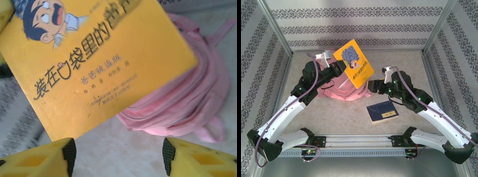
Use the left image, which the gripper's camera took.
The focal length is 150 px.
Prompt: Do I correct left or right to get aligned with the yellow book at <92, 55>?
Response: Left for the yellow book at <92, 55>.

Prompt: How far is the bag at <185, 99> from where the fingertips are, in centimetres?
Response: About 27.9 centimetres.

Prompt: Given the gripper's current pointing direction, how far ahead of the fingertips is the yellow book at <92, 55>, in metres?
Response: About 0.056 metres.

